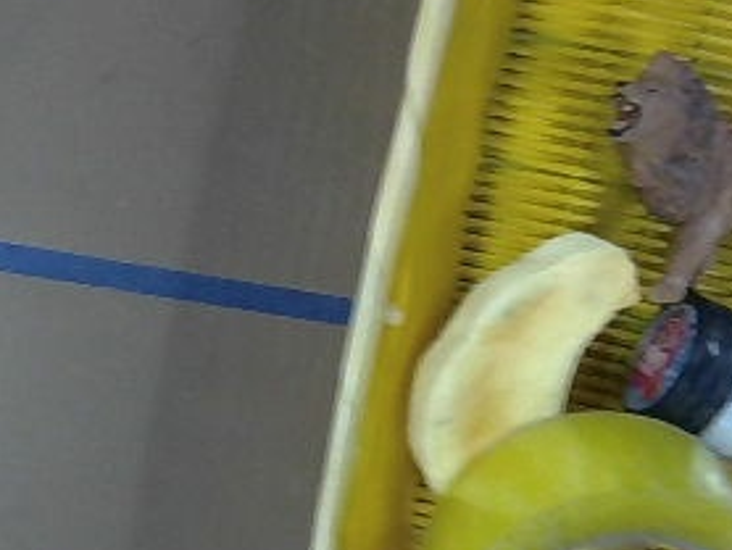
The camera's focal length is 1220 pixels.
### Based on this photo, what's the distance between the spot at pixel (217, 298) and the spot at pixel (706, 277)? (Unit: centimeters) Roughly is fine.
17

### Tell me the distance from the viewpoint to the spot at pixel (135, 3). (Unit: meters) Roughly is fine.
0.41

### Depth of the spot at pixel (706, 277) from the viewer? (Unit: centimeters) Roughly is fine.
44

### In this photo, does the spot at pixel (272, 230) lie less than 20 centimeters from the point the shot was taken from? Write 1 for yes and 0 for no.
0

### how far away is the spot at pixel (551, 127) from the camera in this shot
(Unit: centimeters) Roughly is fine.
42

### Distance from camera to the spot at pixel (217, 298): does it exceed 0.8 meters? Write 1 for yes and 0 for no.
0

